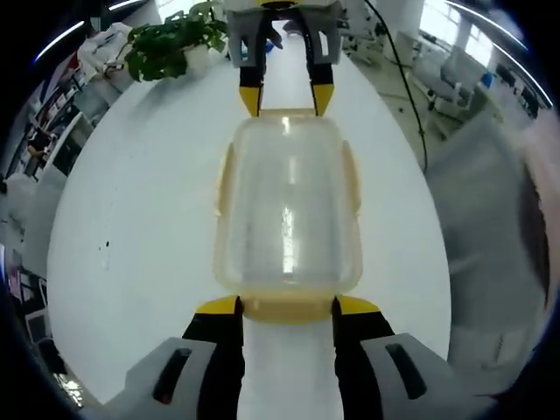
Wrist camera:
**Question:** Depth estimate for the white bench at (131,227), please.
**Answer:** Roughly 24.2 centimeters from the viewpoint.

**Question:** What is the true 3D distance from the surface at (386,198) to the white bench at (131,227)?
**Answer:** Around 41.9 centimeters, point to point.

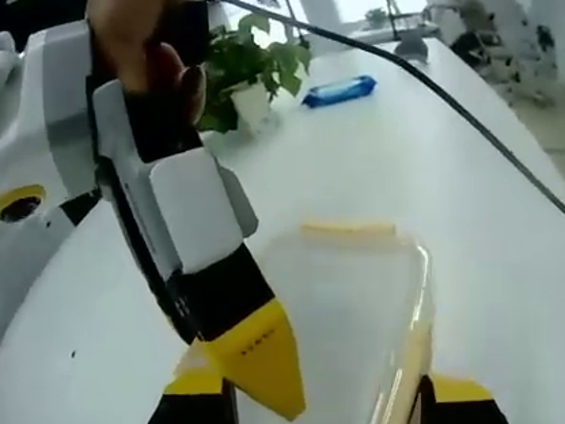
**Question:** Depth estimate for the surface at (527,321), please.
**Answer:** Roughly 13.1 centimeters from the viewpoint.

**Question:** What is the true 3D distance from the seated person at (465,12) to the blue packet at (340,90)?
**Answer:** Around 298.3 centimeters, point to point.

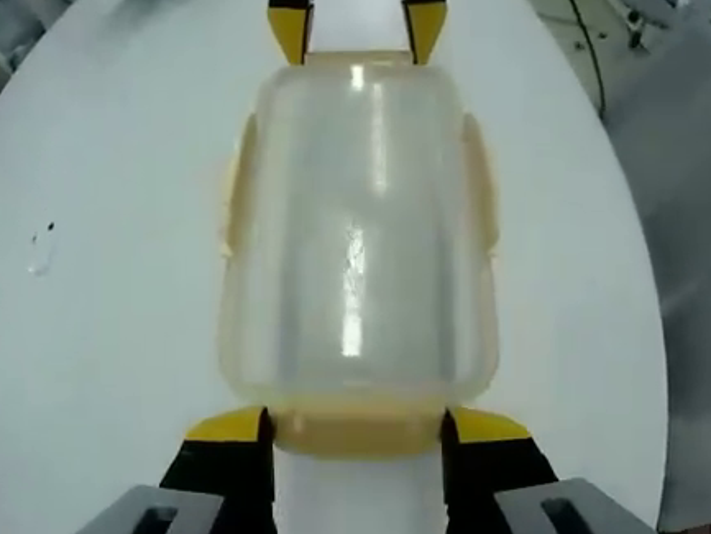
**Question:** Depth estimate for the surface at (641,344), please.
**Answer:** Roughly 20.2 centimeters from the viewpoint.

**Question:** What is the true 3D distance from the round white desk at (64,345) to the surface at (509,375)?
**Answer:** Around 36.8 centimeters, point to point.

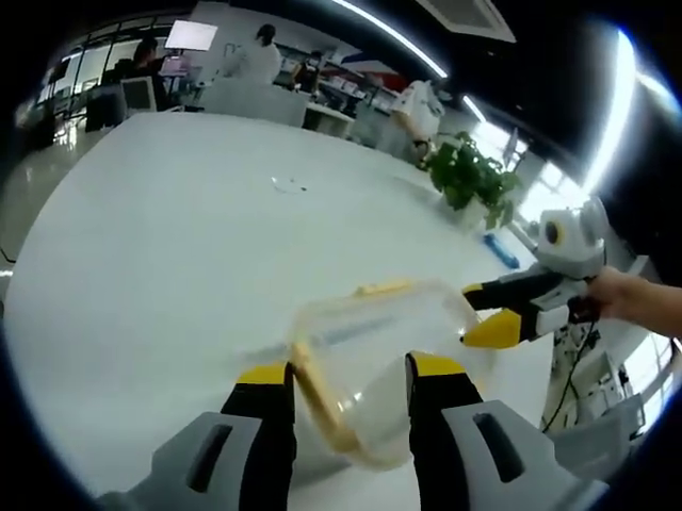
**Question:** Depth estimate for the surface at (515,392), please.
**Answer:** Roughly 22.7 centimeters from the viewpoint.

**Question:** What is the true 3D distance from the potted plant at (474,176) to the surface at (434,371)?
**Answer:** Around 68.0 centimeters, point to point.

